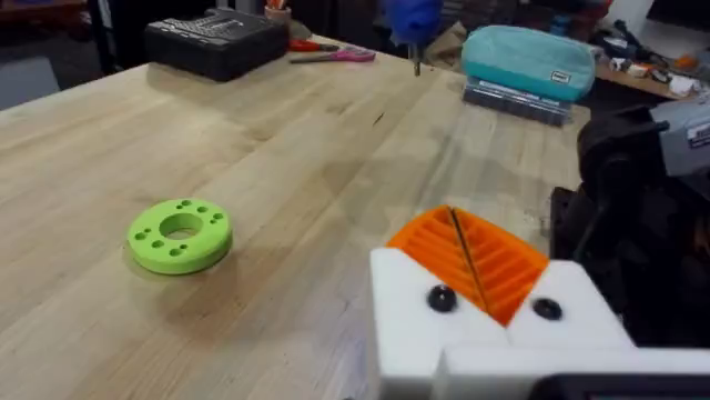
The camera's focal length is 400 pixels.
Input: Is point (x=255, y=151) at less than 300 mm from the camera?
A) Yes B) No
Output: B
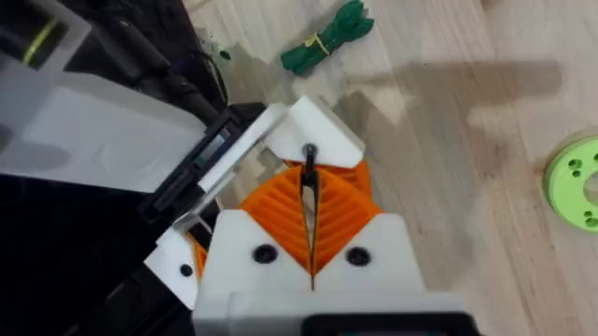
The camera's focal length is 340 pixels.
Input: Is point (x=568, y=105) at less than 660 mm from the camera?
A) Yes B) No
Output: A
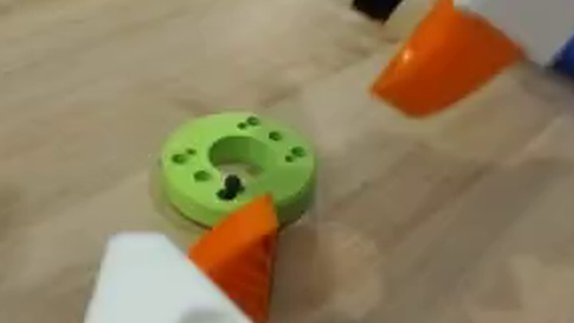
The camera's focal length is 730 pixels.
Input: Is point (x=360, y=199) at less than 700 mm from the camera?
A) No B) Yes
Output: B
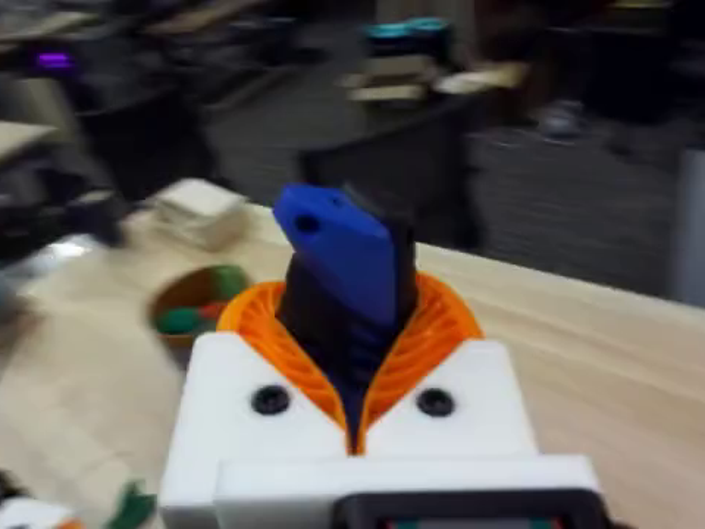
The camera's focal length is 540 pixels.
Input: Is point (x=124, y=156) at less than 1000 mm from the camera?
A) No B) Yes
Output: A
